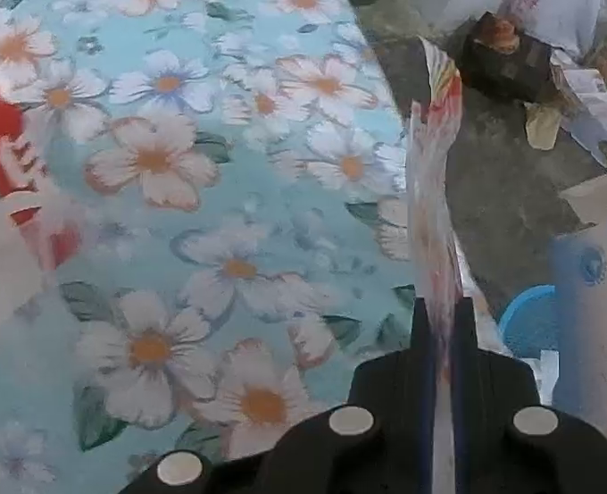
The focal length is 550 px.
Let me know the depth of the point at (530, 426). (Unit: centimeters) No need to be exact. -> 7 cm
Roughly how far is the point at (269, 120) from the point at (559, 159) in the actual scene, in centimeters? No need to be exact. -> 107 cm
The point at (468, 154) is how far from the camera, in centimeters? No need to be exact. -> 112 cm
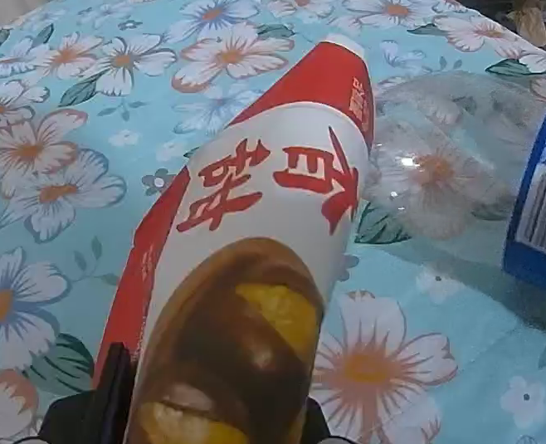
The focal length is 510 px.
Let me know the depth of the point at (169, 379). (Unit: centimeters) No need to be exact. -> 7 cm
Roughly how far is the point at (88, 104) from the point at (368, 225) in the actual scene, in centimeters? No need to be exact. -> 19 cm
The point at (529, 51) is how far from the camera, in centimeters? No need to be exact. -> 29 cm
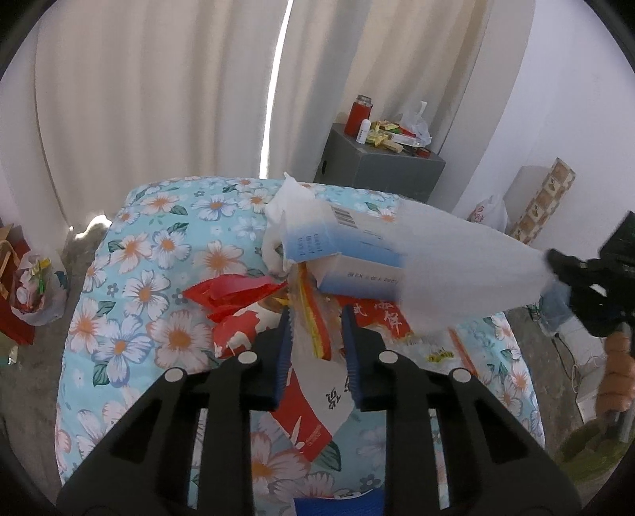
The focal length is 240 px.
Let me know the depth of the point at (263, 262). (Unit: centimeters) No need to be exact. -> 28 cm
Roughly how far is the point at (290, 408) from the point at (263, 262) in the actual scene, in centimeters? No need to be exact. -> 18 cm
The point at (290, 408) is how far from the camera, in centimeters? No need to be exact. -> 12 cm
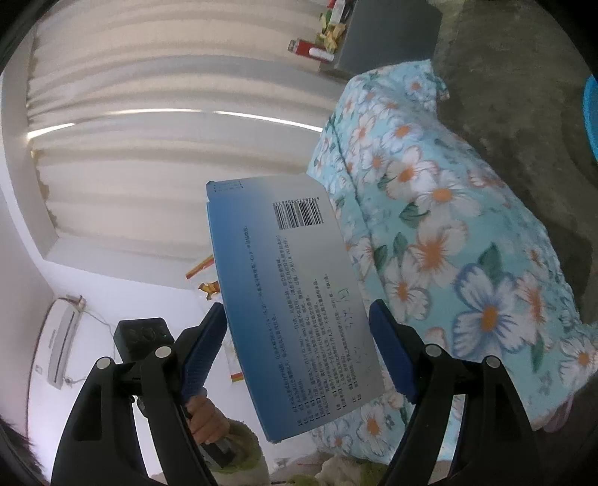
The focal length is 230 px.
Let me know the depth of the point at (276, 424). (Unit: centimeters) No need to be exact. -> 9 cm
Roughly how far is the point at (188, 387) from the point at (261, 327) in the actual scene, in centimeters? No need to be exact. -> 5 cm
The point at (261, 327) is how far from the camera, in centimeters? No need to be exact. -> 10 cm
